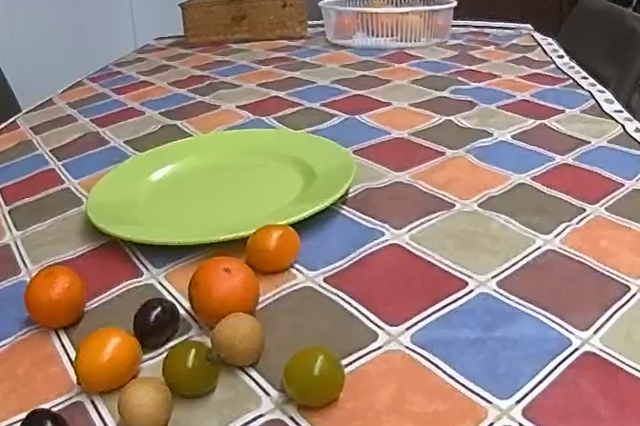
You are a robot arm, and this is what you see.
I'd like to know which is nearer the camera: the wooden box at 253,14 or the green fruit at 311,375.
Options: the green fruit | the wooden box
the green fruit
How far is the green plate at 216,186 from where the picture was taken?
Options: 78.6cm | 48.1cm
48.1cm
The green fruit at 311,375 — how wide is it in reality?
Options: 2.8cm | 13.0cm | 6.0cm
2.8cm
What is the depth value of the white basket at 353,18?
Options: 95.2cm | 44.7cm | 431.8cm | 202.8cm
95.2cm
